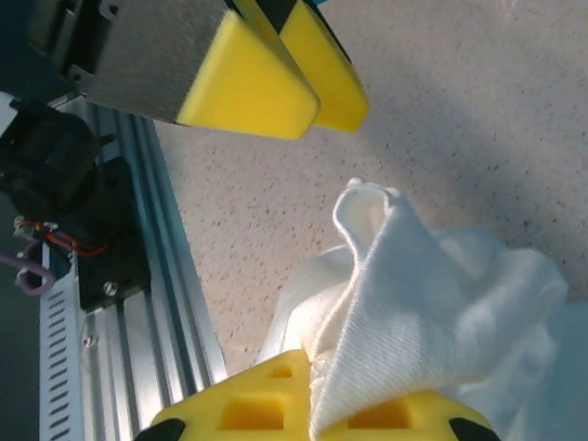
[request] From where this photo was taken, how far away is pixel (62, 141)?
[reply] 36.7 centimeters
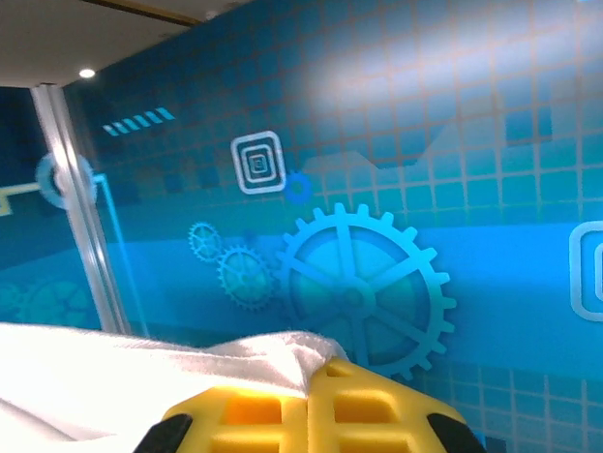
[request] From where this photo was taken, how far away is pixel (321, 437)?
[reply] 5.7 centimeters
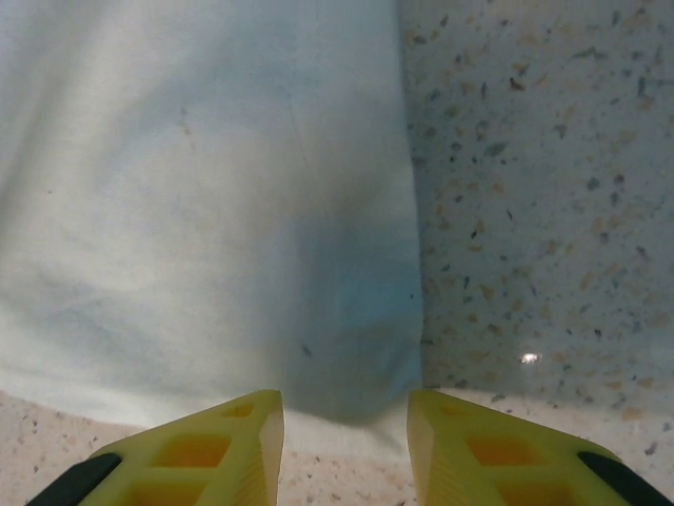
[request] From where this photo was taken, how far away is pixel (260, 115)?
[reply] 9.2 centimeters
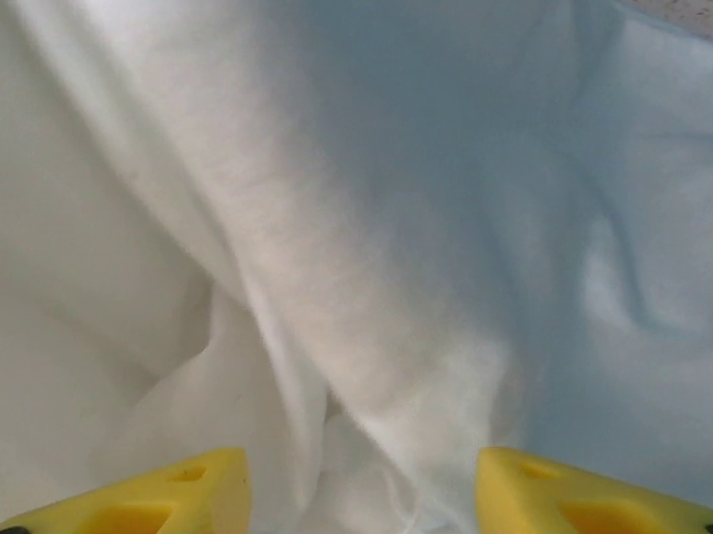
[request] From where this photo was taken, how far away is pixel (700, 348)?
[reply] 18.2 centimeters
